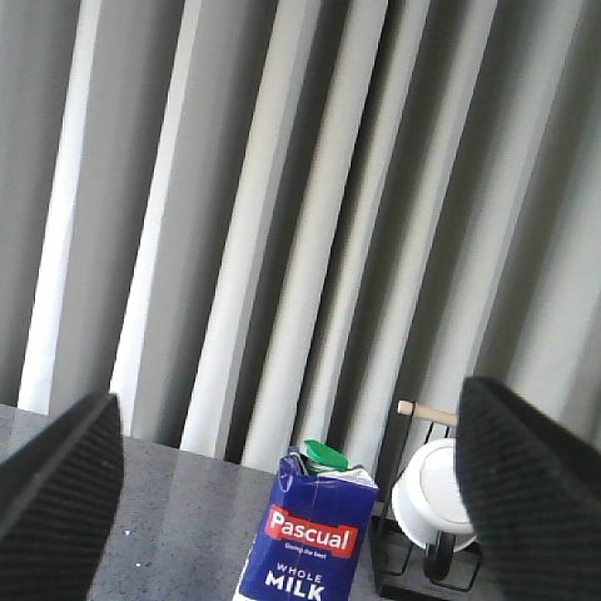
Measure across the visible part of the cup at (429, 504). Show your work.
Physical size ≈ 8.1 cm
Edges: (418, 450), (437, 538)
Size in the image = √((437 − 418)² + (538 − 450)²) = 90 px
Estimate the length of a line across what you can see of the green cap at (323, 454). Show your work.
Physical size ≈ 3.2 cm
Edges: (306, 446), (347, 467)
Size in the image = √((347 − 306)² + (467 − 446)²) = 46 px
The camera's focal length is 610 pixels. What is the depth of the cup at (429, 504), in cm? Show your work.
Depth = focal length × physical size / size in the image = 610 × 8.1 / 90 = 54.9 cm
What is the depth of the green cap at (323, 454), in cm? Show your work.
Depth = focal length × physical size / size in the image = 610 × 3.2 / 46 = 42.4 cm
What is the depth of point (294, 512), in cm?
38.1
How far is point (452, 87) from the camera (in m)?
0.691
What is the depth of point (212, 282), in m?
0.808
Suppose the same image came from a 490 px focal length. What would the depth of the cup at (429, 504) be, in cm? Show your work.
Depth = focal length × physical size / size in the image = 490 × 8.1 / 90 = 44.1 cm
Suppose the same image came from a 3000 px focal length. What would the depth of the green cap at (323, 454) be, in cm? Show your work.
Depth = focal length × physical size / size in the image = 3000 × 3.2 / 46 = 208.7 cm
